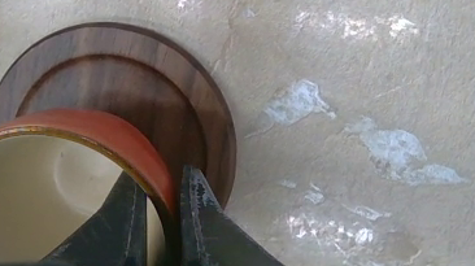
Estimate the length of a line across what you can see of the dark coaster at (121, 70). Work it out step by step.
True size ≈ 7.9 cm
Edges: (17, 61), (234, 134)
Size in pixels = √((234 - 17)² + (134 - 61)²) = 229 px
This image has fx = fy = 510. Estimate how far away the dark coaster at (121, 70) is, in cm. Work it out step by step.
Depth = focal length · true size / size in pixels = 510 · 7.9 / 229 = 17.6 cm
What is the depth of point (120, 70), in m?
0.173
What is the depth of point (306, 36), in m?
0.168
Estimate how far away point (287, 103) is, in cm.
17.3
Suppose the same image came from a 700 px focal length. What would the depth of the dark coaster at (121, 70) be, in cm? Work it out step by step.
Depth = focal length · true size / size in pixels = 700 · 7.9 / 229 = 24.1 cm
